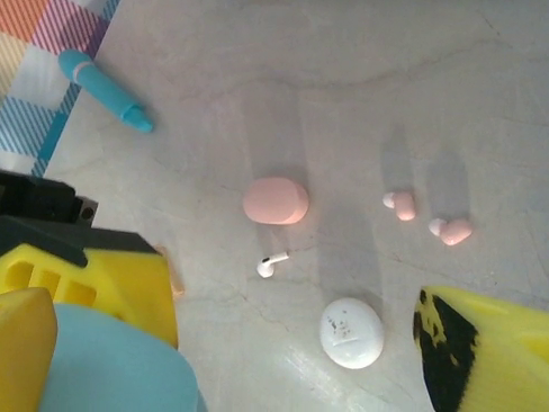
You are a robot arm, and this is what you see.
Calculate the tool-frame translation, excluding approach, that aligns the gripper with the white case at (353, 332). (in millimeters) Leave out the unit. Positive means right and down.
(92, 197)
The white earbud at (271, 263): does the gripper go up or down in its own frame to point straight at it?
down
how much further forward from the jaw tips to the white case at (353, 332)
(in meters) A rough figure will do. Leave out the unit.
0.16
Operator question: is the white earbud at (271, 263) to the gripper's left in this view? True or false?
False.
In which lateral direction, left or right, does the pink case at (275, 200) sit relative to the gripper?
right
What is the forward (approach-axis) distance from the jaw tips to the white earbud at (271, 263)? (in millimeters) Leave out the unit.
241
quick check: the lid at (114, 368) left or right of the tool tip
left
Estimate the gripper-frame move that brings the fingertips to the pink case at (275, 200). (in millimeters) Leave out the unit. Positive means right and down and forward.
(40, 145, 260)
